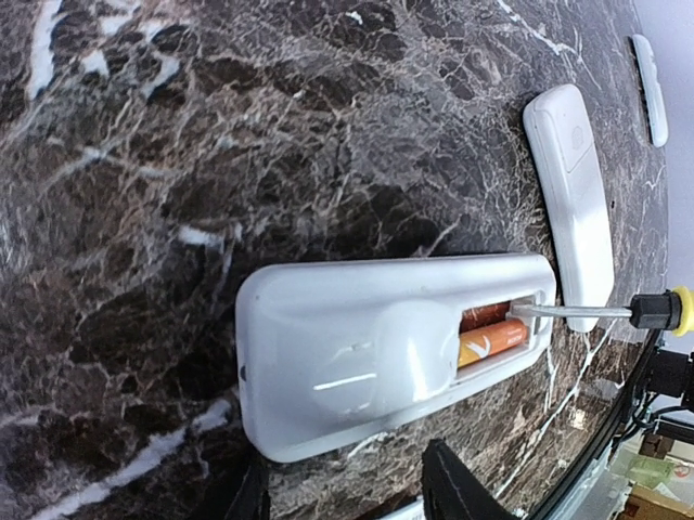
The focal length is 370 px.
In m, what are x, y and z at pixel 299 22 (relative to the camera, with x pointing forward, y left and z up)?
(0.089, 0.011, 0.067)

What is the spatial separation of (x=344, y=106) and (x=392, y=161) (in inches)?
0.89

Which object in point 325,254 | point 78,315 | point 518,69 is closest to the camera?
point 78,315

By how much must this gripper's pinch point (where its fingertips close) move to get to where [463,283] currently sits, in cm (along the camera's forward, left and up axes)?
(1.4, -3.5, 4.8)

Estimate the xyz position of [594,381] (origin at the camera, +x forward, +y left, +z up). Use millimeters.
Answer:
(249, -215, -101)

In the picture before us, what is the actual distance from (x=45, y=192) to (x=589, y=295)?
9.04 inches

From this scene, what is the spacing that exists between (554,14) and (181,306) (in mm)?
259

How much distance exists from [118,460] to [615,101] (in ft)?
1.27

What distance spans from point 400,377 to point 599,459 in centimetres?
41.9

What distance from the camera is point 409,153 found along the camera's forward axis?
4.48 inches

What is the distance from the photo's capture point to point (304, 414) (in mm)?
81

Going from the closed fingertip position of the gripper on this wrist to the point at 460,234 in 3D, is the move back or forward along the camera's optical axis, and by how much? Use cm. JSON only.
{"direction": "forward", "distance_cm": 3.8}

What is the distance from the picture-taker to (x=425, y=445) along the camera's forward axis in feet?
0.44

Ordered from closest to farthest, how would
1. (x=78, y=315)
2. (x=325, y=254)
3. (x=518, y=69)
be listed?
(x=78, y=315)
(x=325, y=254)
(x=518, y=69)

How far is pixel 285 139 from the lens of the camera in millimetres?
91

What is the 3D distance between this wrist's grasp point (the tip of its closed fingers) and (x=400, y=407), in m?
0.02

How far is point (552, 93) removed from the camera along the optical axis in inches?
5.54

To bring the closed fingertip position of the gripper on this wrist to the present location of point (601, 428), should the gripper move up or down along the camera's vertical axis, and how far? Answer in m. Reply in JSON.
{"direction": "down", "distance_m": 0.120}

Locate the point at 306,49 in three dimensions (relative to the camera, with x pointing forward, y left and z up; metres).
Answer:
(0.091, 0.009, 0.059)

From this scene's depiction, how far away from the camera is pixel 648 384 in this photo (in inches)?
14.52

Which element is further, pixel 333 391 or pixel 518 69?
pixel 518 69

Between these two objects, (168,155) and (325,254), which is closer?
(168,155)

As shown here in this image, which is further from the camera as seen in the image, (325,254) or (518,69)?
(518,69)

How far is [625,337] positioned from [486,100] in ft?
1.03

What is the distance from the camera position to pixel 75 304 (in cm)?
6.8

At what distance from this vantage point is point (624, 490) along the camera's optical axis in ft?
1.78

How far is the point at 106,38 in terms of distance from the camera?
64 mm
